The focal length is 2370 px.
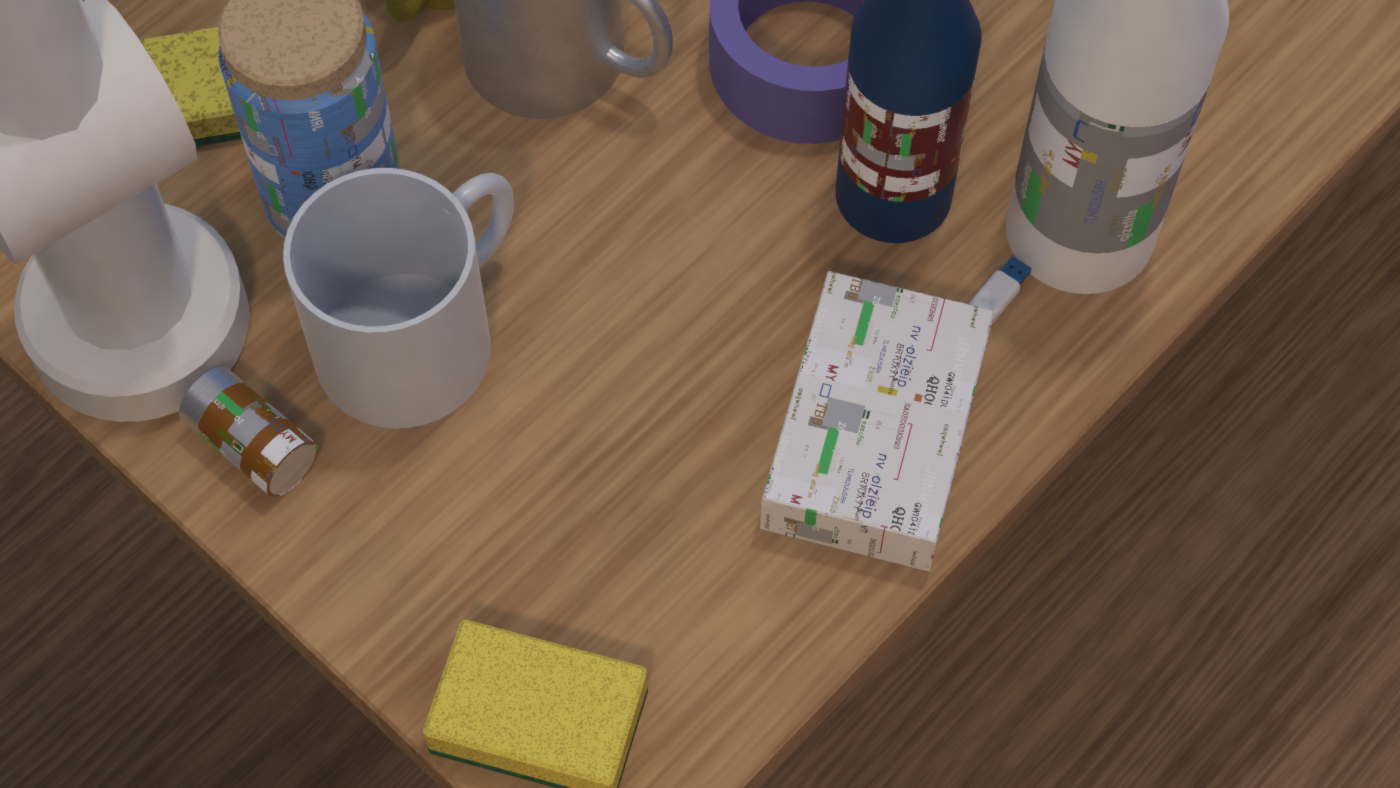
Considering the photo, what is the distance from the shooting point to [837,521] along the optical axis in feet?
3.59

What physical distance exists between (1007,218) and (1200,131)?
120mm

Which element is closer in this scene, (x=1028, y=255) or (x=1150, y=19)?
(x=1150, y=19)

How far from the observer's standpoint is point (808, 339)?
1.13m

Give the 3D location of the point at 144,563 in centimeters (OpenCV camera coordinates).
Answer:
(-50.3, 15.3, 214.3)

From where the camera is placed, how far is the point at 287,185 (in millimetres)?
1137

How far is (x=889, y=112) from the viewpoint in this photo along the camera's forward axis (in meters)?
1.10

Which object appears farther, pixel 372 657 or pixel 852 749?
pixel 852 749

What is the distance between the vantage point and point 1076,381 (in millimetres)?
1163

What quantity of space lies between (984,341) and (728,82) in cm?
19.9

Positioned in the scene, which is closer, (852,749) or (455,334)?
(455,334)

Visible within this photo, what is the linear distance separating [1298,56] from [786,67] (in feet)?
0.92

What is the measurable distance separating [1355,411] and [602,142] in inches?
47.32

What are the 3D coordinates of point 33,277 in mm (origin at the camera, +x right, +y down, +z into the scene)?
(-323, -56, 1148)

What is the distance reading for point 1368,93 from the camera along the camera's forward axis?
1.24 metres

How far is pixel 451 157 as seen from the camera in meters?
1.22

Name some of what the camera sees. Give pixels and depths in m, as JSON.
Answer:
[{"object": "USB stick", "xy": [1002, 287], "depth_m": 1.176}, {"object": "box", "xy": [876, 421], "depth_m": 1.113}]

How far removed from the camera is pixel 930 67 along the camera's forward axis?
106.9cm
